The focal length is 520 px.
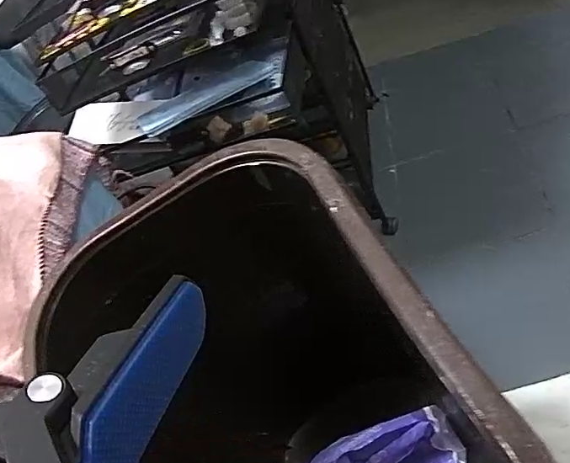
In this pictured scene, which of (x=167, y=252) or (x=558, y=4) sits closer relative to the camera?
(x=167, y=252)

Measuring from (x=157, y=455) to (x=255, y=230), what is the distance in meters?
0.180

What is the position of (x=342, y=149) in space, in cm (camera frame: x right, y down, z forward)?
(10.0, -14.4, 90.0)

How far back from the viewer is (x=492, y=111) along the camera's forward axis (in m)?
1.160

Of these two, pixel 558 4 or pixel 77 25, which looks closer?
pixel 77 25

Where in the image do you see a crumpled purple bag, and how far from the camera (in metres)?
(391,449), 0.393 metres

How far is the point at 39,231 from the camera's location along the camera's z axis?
0.378m

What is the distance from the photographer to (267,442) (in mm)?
477

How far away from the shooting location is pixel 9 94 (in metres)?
1.195

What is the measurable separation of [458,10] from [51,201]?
154.9cm

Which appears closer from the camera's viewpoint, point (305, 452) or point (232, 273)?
point (232, 273)

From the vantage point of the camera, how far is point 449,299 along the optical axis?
0.908 metres

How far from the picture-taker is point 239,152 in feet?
1.002

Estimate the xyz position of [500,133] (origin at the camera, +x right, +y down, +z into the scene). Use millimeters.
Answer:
(493, -220, 1102)

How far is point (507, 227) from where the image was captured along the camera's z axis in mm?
944

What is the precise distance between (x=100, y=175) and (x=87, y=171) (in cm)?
3.8

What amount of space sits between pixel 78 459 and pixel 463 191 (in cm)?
106.6

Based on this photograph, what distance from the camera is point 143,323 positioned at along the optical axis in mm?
103
